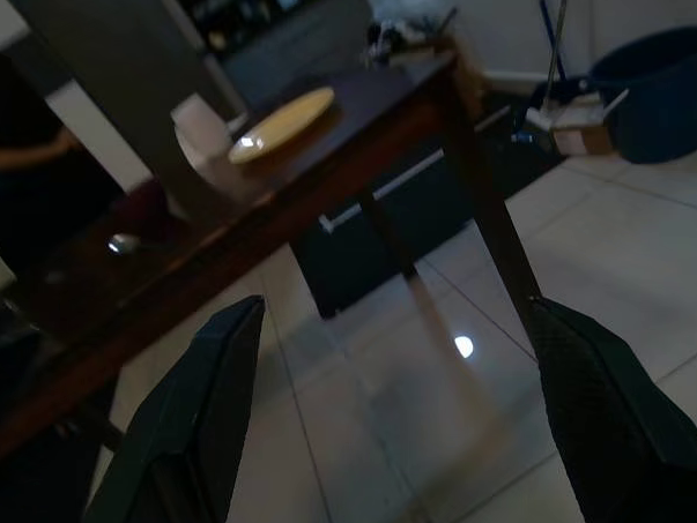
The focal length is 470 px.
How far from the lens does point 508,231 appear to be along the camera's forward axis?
0.74m

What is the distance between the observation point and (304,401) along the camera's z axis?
1214 millimetres

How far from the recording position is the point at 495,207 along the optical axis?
710mm

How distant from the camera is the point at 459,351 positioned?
108.4 cm

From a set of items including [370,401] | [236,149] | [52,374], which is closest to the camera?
[52,374]

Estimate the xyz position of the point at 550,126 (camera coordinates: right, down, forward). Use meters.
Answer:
(0.624, -0.418, 1.444)

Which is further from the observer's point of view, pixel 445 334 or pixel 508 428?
pixel 445 334

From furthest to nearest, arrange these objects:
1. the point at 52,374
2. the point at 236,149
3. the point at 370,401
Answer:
the point at 370,401 → the point at 236,149 → the point at 52,374

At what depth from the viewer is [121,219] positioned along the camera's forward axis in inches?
34.00

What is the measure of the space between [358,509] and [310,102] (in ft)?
2.50

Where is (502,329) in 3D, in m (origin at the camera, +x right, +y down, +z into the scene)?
(0.348, 0.154, 1.071)

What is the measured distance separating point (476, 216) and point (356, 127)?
0.852ft

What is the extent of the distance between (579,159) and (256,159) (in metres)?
1.10

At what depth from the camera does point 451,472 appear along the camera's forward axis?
88.4 cm

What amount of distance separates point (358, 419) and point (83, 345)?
0.69 meters

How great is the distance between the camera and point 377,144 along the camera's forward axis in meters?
0.59

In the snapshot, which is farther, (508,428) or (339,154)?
(508,428)

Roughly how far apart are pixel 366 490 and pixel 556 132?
1.15 m

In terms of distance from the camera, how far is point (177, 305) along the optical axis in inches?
21.76

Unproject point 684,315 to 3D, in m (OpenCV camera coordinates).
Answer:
(0.630, 0.101, 0.886)

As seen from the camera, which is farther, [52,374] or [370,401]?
[370,401]

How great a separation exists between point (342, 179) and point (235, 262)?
167 millimetres

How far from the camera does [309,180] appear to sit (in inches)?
22.33
